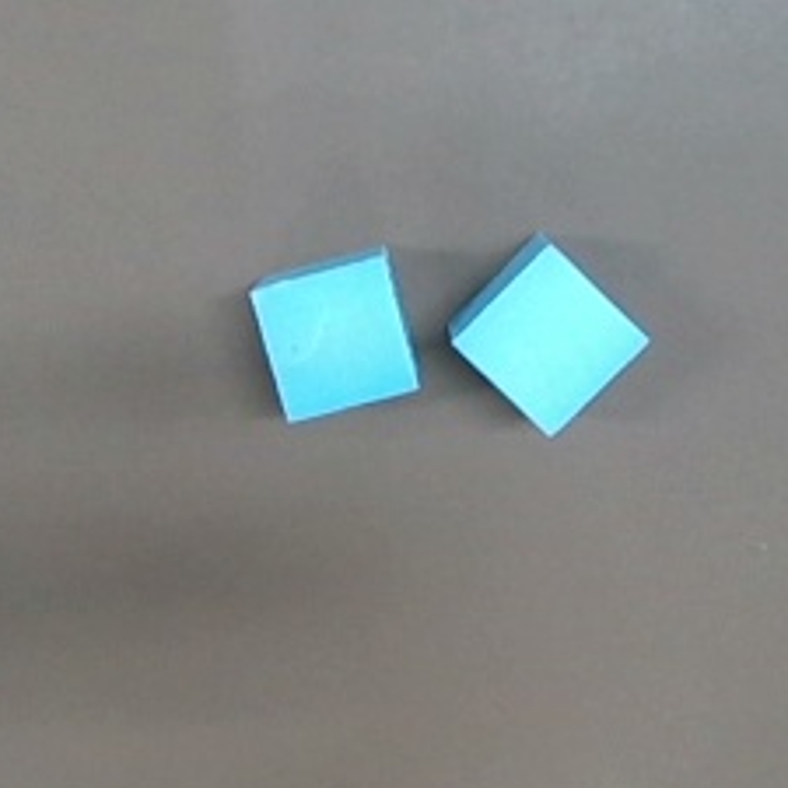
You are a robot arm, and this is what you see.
the light blue block at [544, 334] measured width: 0.06 m
the light blue block at [544, 334] depth estimate: 0.58 m
